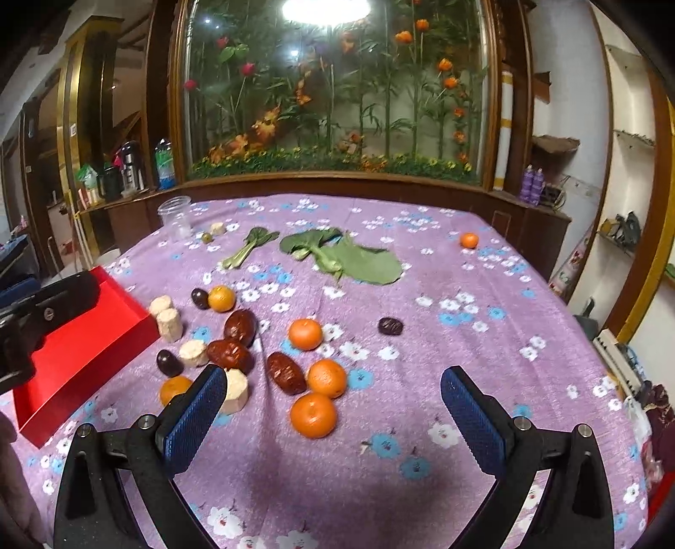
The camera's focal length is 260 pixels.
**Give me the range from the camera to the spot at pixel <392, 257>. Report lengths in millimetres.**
413 millimetres

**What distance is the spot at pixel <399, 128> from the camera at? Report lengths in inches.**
45.8 inches

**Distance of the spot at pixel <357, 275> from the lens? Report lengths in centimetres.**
36.4 centimetres

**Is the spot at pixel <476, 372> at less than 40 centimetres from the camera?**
Yes

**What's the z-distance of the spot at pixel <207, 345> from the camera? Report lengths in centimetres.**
24.5 centimetres

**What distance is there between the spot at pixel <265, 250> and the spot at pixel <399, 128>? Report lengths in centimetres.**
118.5 centimetres

